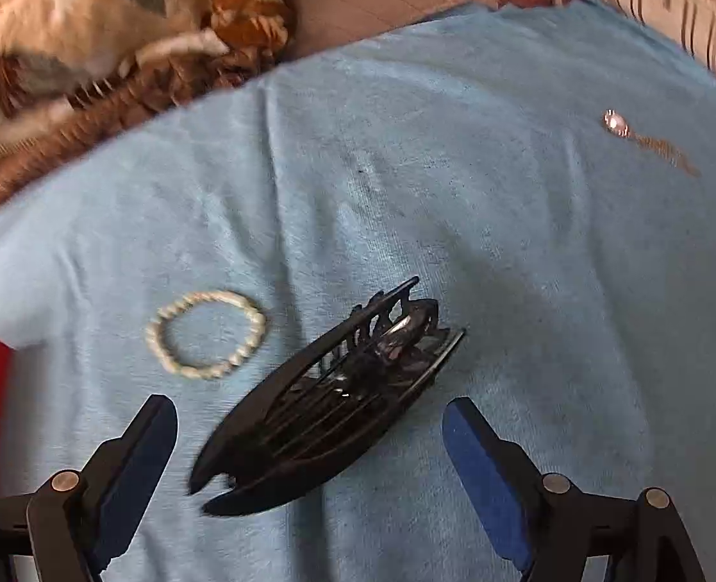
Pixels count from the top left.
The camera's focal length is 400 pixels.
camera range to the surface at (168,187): 26 centimeters
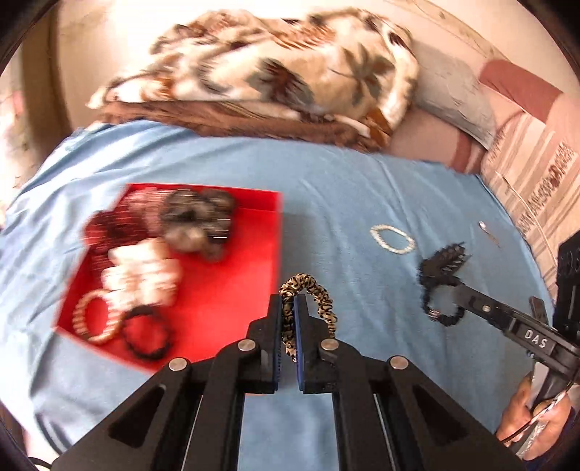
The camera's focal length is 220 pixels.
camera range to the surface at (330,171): 40 centimeters
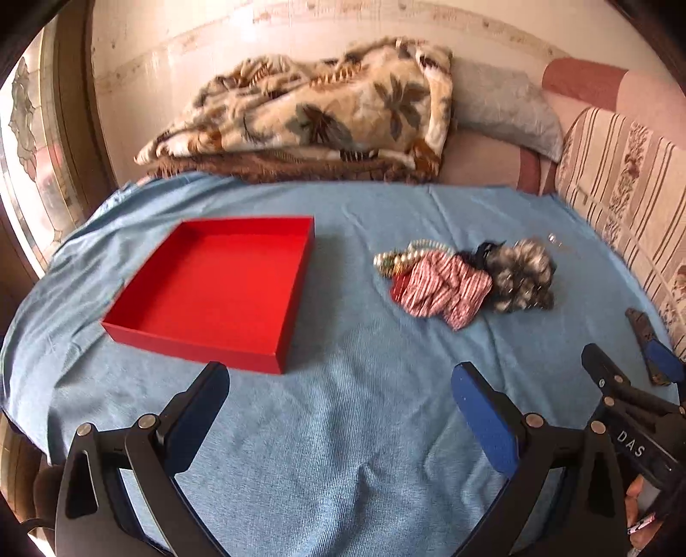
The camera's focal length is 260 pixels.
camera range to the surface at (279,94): 51 centimeters
